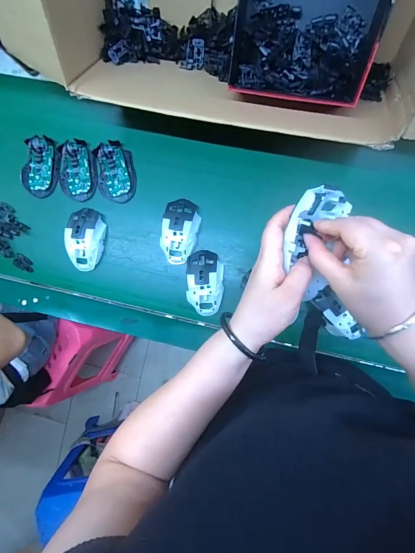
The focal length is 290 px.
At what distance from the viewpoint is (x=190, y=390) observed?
28.9 cm

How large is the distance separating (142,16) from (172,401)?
597mm

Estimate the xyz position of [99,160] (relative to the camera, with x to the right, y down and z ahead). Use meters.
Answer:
(-0.209, -0.223, 0.559)

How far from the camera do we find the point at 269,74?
1.435ft

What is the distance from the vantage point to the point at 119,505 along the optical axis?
238mm

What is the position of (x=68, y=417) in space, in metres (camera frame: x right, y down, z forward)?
(-0.656, 0.665, 1.366)

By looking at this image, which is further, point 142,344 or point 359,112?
point 142,344

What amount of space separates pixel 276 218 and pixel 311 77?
0.318 meters

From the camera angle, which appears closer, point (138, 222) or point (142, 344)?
point (138, 222)

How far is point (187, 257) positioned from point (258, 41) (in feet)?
1.136

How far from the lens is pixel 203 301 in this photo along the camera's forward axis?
0.518 meters

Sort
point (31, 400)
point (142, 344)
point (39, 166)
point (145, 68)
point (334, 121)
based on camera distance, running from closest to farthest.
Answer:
point (334, 121), point (145, 68), point (39, 166), point (31, 400), point (142, 344)

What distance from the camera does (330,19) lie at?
1.383 feet

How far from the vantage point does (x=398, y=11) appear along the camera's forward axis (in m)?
0.456

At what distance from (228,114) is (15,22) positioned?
0.340 m

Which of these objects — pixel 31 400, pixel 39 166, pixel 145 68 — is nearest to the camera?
pixel 145 68

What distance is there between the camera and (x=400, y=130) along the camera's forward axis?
0.391 metres

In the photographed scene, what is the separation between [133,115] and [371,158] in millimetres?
447

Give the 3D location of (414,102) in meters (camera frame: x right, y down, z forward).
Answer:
(0.272, -0.229, 0.382)

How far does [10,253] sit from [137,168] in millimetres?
302

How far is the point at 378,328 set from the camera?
9.53 inches

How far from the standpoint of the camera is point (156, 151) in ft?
1.832
